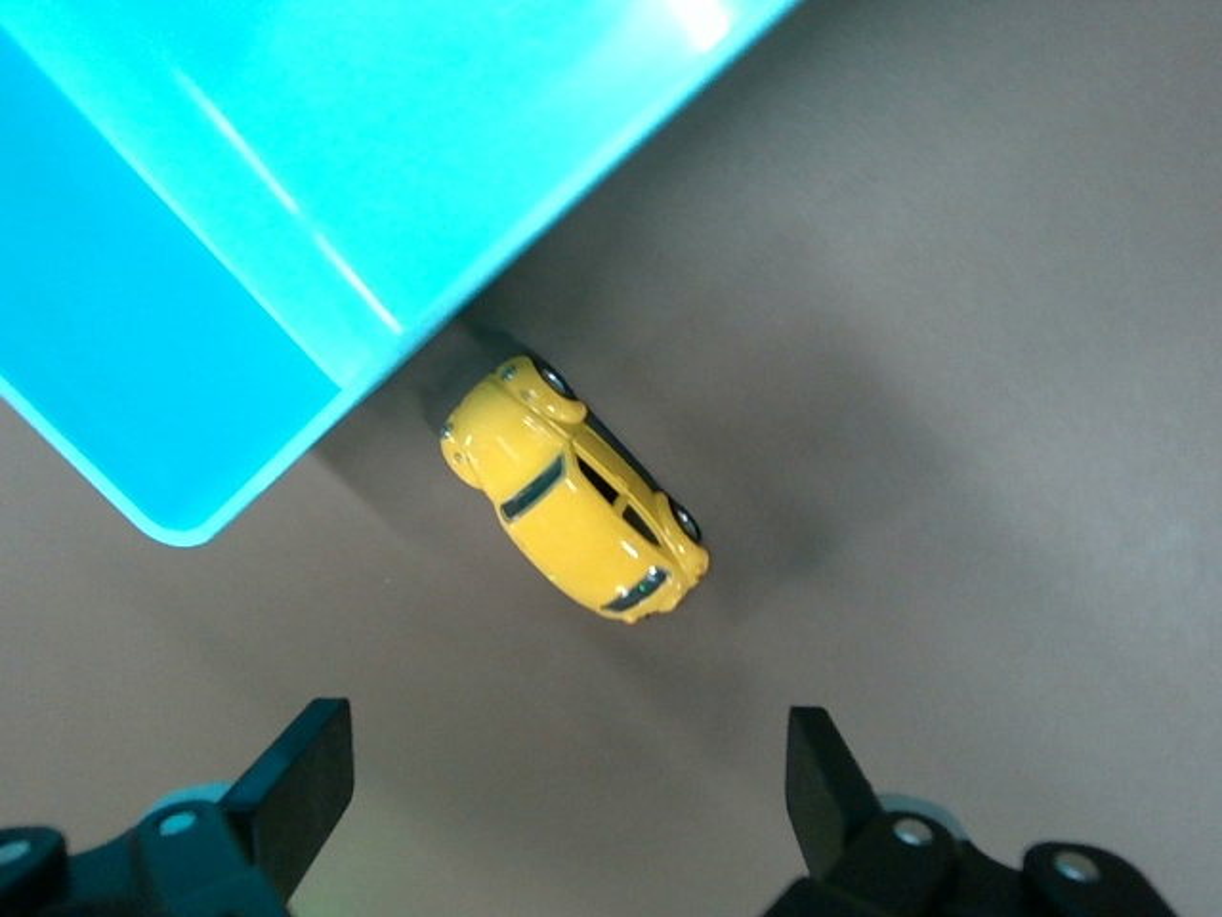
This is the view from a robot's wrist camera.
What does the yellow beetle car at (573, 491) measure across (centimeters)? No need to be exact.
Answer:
5
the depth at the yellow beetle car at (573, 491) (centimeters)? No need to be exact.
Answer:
24
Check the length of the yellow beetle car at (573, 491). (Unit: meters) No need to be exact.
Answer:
0.10
